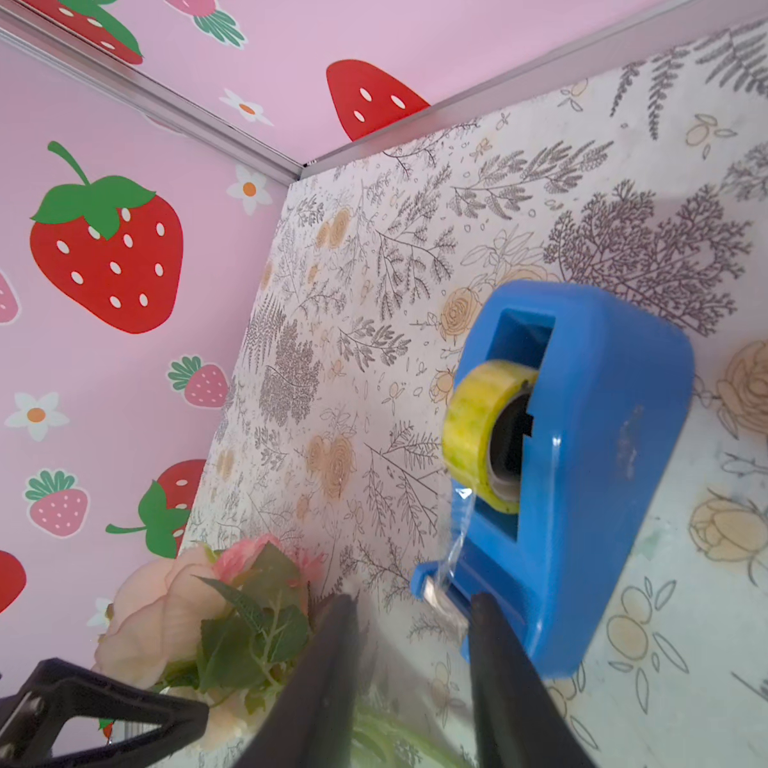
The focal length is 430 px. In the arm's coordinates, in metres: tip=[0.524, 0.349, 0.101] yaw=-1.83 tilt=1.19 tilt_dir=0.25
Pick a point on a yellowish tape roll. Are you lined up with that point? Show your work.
Yellowish tape roll: pixel (481, 438)
Going straight down, the gripper lands at: (577, 623)
Gap right in the image ≈ 0.005 m (as if seen from straight overhead; perspective puts the point's pixel left of the landing spot)
Gap up in the image ≈ 0.043 m
Image right, in the arm's axes = (cos(yaw), sin(yaw)) = (cos(-1.83), sin(-1.83)) = (-0.256, -0.967)
Image up, in the arm's axes = (-sin(yaw), cos(yaw)) = (0.967, -0.256)
Move = gap right · image right + gap up · image up = 0.005 · (-0.256, -0.967) + 0.043 · (0.967, -0.256) = (0.040, -0.016) m
New position = tip + move = (0.524, 0.349) + (0.040, -0.016) = (0.564, 0.333) m
Distance to move = √(0.040² + (-0.016)²) = 0.043 m
Lined up (within 0.02 m)? 0.043 ≥ 0.02, so no
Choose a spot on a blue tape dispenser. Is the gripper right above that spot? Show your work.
Blue tape dispenser: pixel (571, 398)
Going straight down, the gripper lands at: (577, 623)
Gap right in the image ≈ 0.028 m
Gap up in the image ≈ 0.051 m
Image right, in the arm's axes = (cos(yaw), sin(yaw)) = (cos(-1.83), sin(-1.83)) = (-0.256, -0.967)
Image up, in the arm's axes = (-sin(yaw), cos(yaw)) = (0.967, -0.256)
Move = gap right · image right + gap up · image up = 0.028 · (-0.256, -0.967) + 0.051 · (0.967, -0.256) = (0.042, -0.040) m
New position = tip + move = (0.524, 0.349) + (0.042, -0.040) = (0.566, 0.309) m
Distance to move = √(0.042² + (-0.040)²) = 0.058 m
Lined up (within 0.02 m)? 0.058 ≥ 0.02, so no
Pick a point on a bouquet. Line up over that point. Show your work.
Bouquet: pixel (208, 622)
Going straight down, the gripper lands at: (577, 623)
Gap right in the image ≈ -0.202 m
Gap up in the image ≈ -0.003 m
Image right, in the arm's axes = (cos(yaw), sin(yaw)) = (cos(-1.83), sin(-1.83)) = (-0.256, -0.967)
Image up, in the arm's axes = (-sin(yaw), cos(yaw)) = (0.967, -0.256)
Move = gap right · image right + gap up · image up = -0.202 · (-0.256, -0.967) + (-0.003) · (0.967, -0.256) = (0.049, 0.196) m
New position = tip + move = (0.524, 0.349) + (0.049, 0.196) = (0.573, 0.545) m
Distance to move = √(0.049² + 0.196²) = 0.202 m
Lined up before the move (within 0.02 m)? 0.202 ≥ 0.02, so no
